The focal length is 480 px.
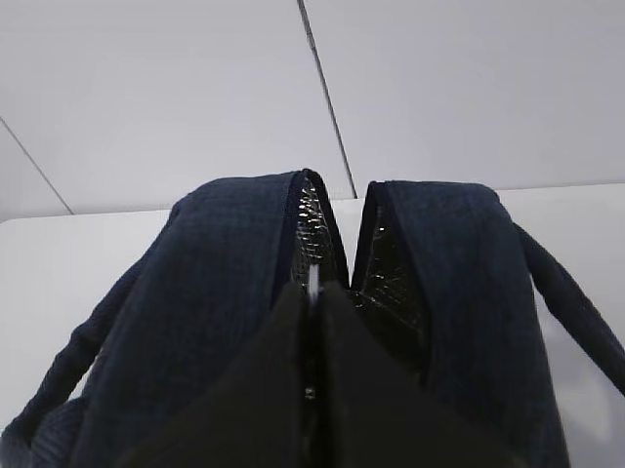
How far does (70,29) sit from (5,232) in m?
0.368

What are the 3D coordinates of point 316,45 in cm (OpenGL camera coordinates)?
(0.2, 14.0, -39.3)

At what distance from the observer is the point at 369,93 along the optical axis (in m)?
0.411

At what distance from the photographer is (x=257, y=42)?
1.325 ft

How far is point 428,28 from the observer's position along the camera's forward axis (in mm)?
361

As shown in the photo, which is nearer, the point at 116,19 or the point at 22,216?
the point at 116,19

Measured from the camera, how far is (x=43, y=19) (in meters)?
0.446

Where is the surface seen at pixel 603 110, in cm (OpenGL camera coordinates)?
(22.1, 8.1, -37.1)

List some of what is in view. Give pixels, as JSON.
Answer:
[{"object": "handle", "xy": [566, 292]}]

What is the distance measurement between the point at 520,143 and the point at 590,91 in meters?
0.065

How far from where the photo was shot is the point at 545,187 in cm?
43.3

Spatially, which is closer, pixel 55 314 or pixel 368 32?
pixel 368 32

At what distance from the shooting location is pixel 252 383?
0.077m

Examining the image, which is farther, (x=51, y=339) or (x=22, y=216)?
(x=22, y=216)

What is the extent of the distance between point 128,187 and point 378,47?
36.1 cm

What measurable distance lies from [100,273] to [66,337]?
8.3 centimetres

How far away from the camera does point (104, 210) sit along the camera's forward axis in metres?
0.636

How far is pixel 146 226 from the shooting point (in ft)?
1.857
